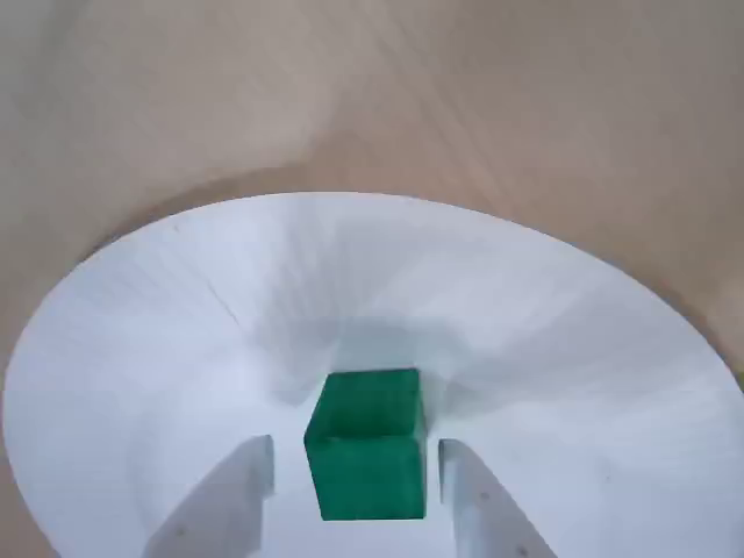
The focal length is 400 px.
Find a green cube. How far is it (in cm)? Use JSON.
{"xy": [366, 457], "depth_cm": 7.3}
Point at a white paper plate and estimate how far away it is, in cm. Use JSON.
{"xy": [348, 280], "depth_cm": 8.1}
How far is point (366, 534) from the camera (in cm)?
11.8
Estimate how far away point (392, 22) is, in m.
0.07
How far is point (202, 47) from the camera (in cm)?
7.1
